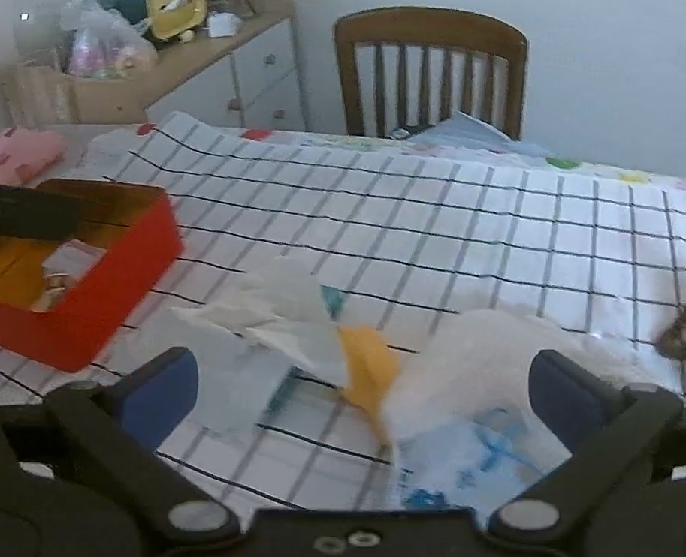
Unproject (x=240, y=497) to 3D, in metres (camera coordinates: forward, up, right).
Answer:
(0.320, -0.134, -0.063)

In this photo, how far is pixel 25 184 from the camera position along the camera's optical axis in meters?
0.683

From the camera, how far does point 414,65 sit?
1.206m

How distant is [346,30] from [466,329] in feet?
3.273

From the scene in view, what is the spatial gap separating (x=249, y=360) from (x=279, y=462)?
7.3 cm

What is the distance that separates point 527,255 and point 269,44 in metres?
0.917

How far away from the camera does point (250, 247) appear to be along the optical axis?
1.713 feet

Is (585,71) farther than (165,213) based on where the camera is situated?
Yes

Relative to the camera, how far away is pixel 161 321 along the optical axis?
39.5cm

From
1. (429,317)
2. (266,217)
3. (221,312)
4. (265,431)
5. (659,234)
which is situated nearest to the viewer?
(265,431)

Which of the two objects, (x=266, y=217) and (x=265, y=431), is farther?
(x=266, y=217)

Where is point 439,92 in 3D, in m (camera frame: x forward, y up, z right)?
(1.184, 0.411, 0.215)

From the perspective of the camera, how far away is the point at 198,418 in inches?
14.41

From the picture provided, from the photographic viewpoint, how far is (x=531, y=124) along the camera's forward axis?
4.060ft

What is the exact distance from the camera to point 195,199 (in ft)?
1.973

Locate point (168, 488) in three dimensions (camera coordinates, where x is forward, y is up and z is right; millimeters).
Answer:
(65, -27, -22)

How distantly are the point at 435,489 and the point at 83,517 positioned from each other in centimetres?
26.5

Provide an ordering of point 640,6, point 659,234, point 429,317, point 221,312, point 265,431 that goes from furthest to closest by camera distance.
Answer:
point 640,6, point 659,234, point 429,317, point 221,312, point 265,431

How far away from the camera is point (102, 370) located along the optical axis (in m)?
0.411

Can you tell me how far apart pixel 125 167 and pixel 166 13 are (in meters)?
0.559

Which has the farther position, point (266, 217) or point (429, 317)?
point (266, 217)

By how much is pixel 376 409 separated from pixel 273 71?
3.385 feet

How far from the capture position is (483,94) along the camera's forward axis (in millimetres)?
1131
